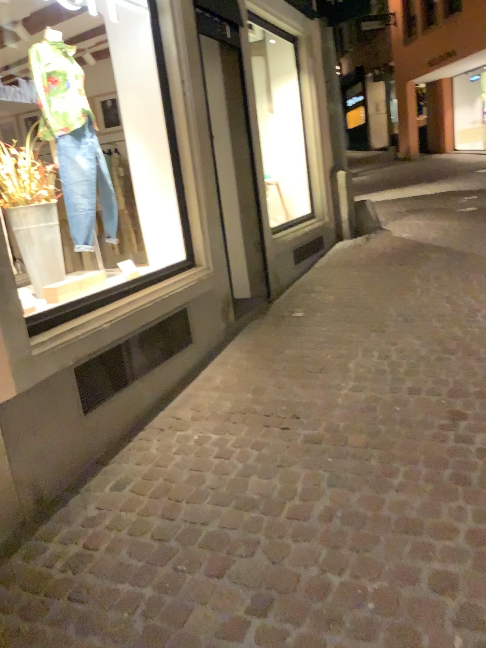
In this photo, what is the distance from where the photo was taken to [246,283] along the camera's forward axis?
477cm

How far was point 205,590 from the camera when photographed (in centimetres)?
178

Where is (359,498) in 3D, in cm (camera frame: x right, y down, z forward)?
(45, 67, 209)

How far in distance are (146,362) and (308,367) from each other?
970mm

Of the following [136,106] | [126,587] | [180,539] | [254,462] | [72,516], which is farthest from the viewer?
[136,106]

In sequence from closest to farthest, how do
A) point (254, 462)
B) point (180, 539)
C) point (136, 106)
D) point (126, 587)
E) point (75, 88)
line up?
point (126, 587) → point (180, 539) → point (254, 462) → point (75, 88) → point (136, 106)

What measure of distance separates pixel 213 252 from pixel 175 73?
1.20 meters

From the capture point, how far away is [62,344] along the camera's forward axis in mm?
2481

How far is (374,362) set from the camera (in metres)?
3.26

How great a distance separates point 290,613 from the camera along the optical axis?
164cm

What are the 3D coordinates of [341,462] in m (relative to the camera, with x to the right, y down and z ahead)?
(0.42, 0.59, 2.34)

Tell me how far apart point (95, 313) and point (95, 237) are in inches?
35.8

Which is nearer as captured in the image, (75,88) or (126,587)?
(126,587)

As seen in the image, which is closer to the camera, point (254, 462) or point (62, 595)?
point (62, 595)

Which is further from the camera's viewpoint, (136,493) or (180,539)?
(136,493)

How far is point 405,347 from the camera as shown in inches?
134

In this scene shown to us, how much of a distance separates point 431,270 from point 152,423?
3144 millimetres

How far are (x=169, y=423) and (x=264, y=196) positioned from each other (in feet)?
8.75

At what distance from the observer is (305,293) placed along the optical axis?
481 cm

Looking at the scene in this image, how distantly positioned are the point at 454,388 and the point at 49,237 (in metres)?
2.44

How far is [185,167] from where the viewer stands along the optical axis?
3.70 meters

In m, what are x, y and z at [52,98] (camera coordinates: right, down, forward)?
(-1.18, -1.39, 3.34)

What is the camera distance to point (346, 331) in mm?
3782
